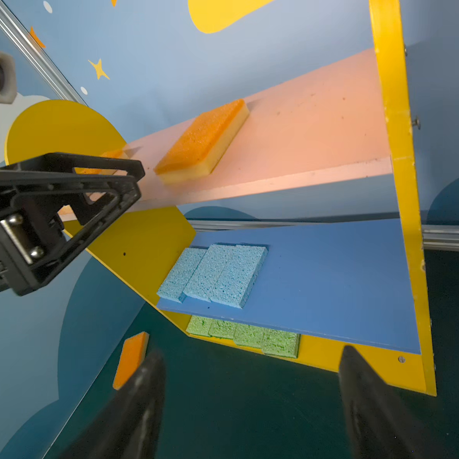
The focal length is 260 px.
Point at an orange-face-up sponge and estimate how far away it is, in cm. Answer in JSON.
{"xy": [191, 158], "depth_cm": 25.6}
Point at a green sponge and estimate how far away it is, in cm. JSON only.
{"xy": [279, 342], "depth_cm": 50.6}
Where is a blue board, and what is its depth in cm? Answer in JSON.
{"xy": [331, 289], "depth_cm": 40.6}
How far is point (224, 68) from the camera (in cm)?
46.1
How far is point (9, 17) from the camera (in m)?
0.606
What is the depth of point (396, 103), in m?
0.134
